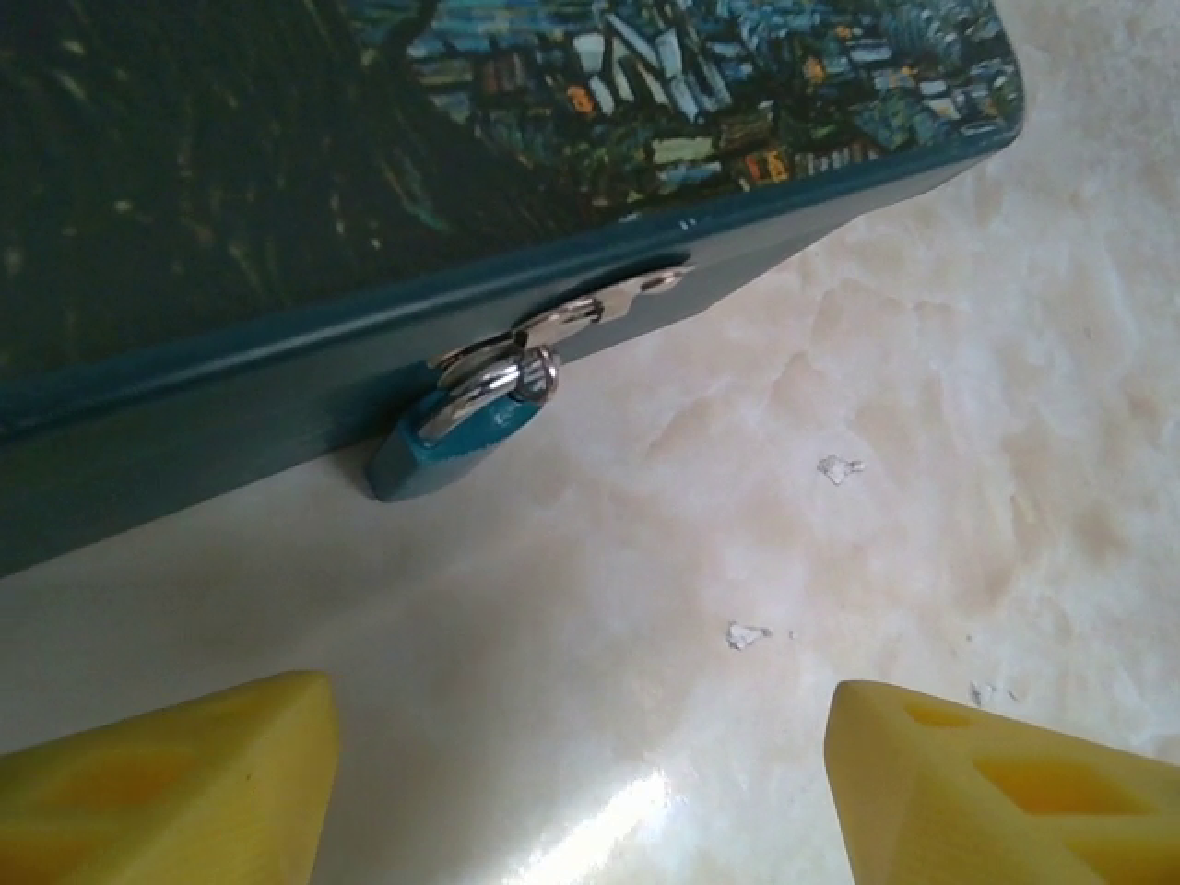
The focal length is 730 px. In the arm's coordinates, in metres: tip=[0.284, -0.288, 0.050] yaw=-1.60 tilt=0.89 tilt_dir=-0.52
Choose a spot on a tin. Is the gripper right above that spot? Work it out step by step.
Tin: pixel (222, 399)
Going straight down, the gripper lands at: (474, 702)
Offset right in the image ≈ -0.049 m
Offset up in the image ≈ 0.023 m
Image right, in the arm's axes = (cos(yaw), sin(yaw)) = (cos(-1.60), sin(-1.60)) = (-0.029, -1.000)
Image up, in the arm's axes = (-sin(yaw), cos(yaw)) = (1.000, -0.029)
Move = offset right · image right + offset up · image up = -0.049 · (-0.029, -1.000) + 0.023 · (1.000, -0.029) = (0.024, 0.048) m
Goal = tip + move = (0.284, -0.288) + (0.024, 0.048) = (0.308, -0.240) m
Length of the move = √(0.024² + 0.048²) = 0.054 m
Lined up (within 0.02 m)? 0.054 ≥ 0.02, so no
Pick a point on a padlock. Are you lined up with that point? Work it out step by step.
Padlock: pixel (450, 441)
Going straight down, the gripper lands at: (474, 702)
Offset right in the image ≈ -0.017 m
Offset up in the image ≈ 0.037 m
Image right, in the arm's axes = (cos(yaw), sin(yaw)) = (cos(-1.60), sin(-1.60)) = (-0.029, -1.000)
Image up, in the arm's axes = (-sin(yaw), cos(yaw)) = (1.000, -0.029)
Move = offset right · image right + offset up · image up = -0.017 · (-0.029, -1.000) + 0.037 · (1.000, -0.029) = (0.037, 0.016) m
Goal = tip + move = (0.284, -0.288) + (0.037, 0.016) = (0.321, -0.272) m
Length of the move = √(0.037² + 0.016²) = 0.040 m
Lined up (within 0.02 m)? 0.040 ≥ 0.02, so no
